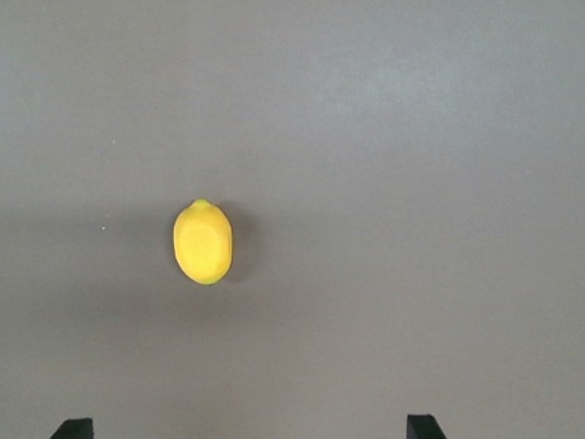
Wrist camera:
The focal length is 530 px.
Estimate the distance between the camera and the spot at pixel 2,98. I need it in mm.
around 580 mm

How much is the distance from the spot at pixel 166,81 to the spot at pixel 565,225 in mm?
around 461 mm

is the camera less than 1000 mm away from the spot at pixel 255,270
(yes/no)
yes

From the camera, how far is the spot at pixel 534,314 in mm?
around 596 mm

Depth of the spot at pixel 166,81 from the viewer in mm?
around 572 mm

Could you estimate how far the spot at pixel 565,225 is from the camera in mm?
around 580 mm

